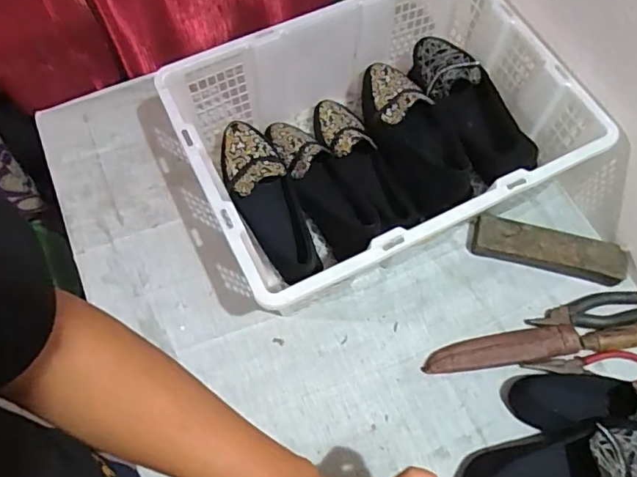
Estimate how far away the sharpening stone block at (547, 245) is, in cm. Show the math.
Edges: (472, 231), (628, 269)
Actual span ≈ 21.9 cm
Apparent span = √((628 - 472)² + (269 - 231)²) = 161 px
Focal length ≈ 530 px
Distance from the camera = focal length · actual span / apparent span = 530 · 21.9 / 161 = 72.1 cm
